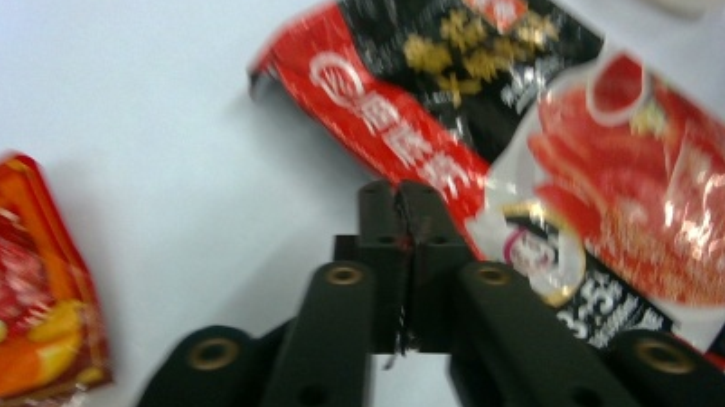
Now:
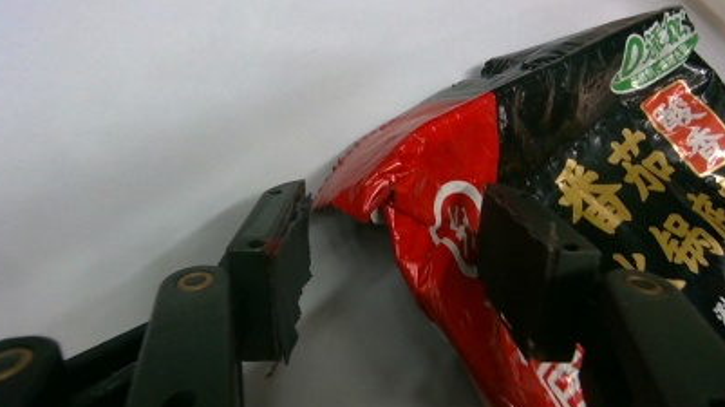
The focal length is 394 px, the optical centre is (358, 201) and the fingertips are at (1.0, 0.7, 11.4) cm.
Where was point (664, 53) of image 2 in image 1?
out of view
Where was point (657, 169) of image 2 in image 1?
[476, 36]
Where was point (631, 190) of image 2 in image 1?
[455, 49]
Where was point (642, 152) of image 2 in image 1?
[466, 29]
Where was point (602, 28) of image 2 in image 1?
out of view
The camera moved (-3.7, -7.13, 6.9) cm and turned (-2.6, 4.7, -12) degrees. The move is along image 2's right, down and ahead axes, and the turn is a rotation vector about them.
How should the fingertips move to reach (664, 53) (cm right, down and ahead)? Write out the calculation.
Match in image 1: out of view, so can't triangulate
Depth ≈ 13.1 cm
Right of the camera = (x − centre x) × depth ÷ focal length = (664 − 358) × 13.1 ÷ 394 = 10.2 cm
Down from the camera = (y − centre y) × depth ÷ focal length = (53 − 201) × 13.1 ÷ 394 = -4.9 cm
Offset = (right, down, depth) − fingertips = (10.2, -4.9, 13.1) − (1.0, 0.7, 11.4) = (9.2, -5.6, 1.7) cm
Between the fingers? no
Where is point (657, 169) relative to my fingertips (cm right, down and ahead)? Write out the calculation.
Match in image 1: (476, 36)
Lens distortion: small
Corrected for the turn = (476, 36) rotated by (2.6, -4.7, 12) degrees = (477, 44)
Parallax in x = 477 − 657 = -180 px
Pixels from centre = 477 − 358 = 119 px
Depth = (focal length × move right − pixels from centre × move ahead) ÷ parallax = (394 × (-3.7) − 119 × 6.9) ÷ (-180) = (-1457.8 − 821.1) ÷ (-180) = -2278.9 ÷ (-180) = 12.7 cm
Right of the camera ≈ 9.8 cm
Down from the camera ≈ -1.0 cm
Offset = (right, down, depth) − fingertips = (9.8, -1.0, 12.7) − (1.0, 0.7, 11.4) = (8.8, -1.7, 1.3) cm
Between the fingers? no
